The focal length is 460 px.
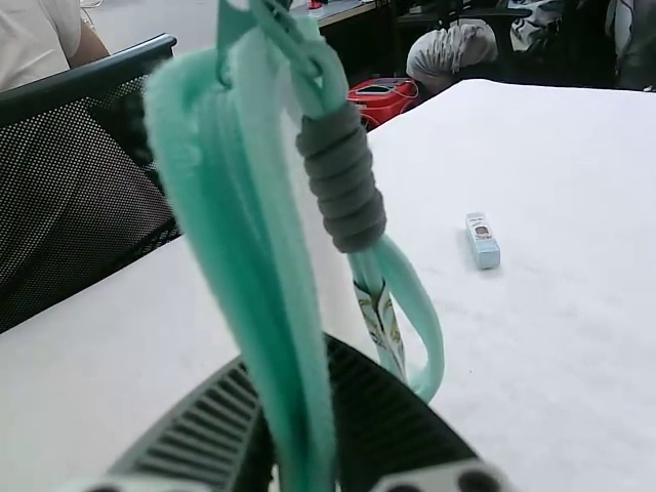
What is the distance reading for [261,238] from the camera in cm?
8.8

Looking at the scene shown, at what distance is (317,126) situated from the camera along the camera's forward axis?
0.336ft

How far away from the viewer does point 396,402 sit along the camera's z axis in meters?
0.102

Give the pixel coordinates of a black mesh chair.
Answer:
[72,174]

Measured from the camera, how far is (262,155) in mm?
83

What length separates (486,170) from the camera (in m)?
0.402

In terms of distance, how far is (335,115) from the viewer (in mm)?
102

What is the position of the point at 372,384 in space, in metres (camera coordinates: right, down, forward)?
(0.010, 0.032, 0.108)

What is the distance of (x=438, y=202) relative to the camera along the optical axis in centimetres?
38.6

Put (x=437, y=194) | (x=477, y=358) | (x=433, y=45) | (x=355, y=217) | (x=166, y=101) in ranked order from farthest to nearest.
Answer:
(x=433, y=45) → (x=437, y=194) → (x=477, y=358) → (x=355, y=217) → (x=166, y=101)

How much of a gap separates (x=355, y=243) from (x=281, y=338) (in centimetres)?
3.6

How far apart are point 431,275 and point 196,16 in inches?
84.55

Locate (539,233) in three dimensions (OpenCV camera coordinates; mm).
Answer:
(148, -11, 325)

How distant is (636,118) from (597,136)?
4.3cm

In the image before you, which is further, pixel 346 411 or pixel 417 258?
pixel 417 258

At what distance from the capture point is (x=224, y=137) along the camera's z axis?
0.268ft

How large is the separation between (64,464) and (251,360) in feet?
0.877
